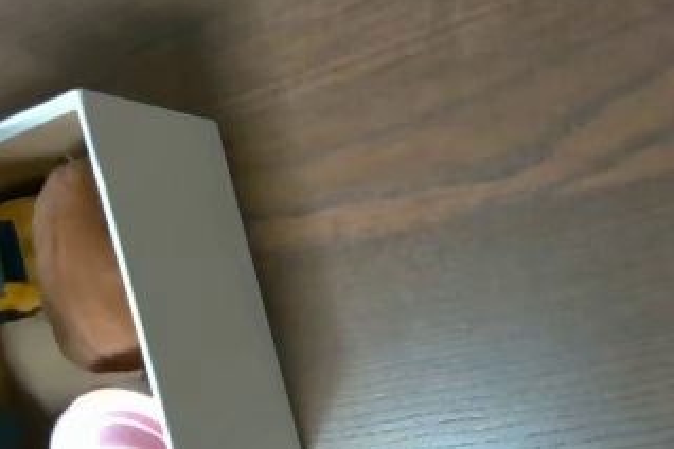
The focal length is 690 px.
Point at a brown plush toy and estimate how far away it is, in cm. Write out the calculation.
Pixel: (85, 297)
Edge pixels: (50, 176), (105, 372)
Span in pixels = √((105 - 50)² + (372 - 176)²) = 204 px
Actual span ≈ 9.2 cm
Distance = focal length × actual span / span in pixels = 690 × 9.2 / 204 = 31.1 cm
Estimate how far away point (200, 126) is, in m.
0.344
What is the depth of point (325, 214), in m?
0.343
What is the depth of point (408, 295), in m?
0.332
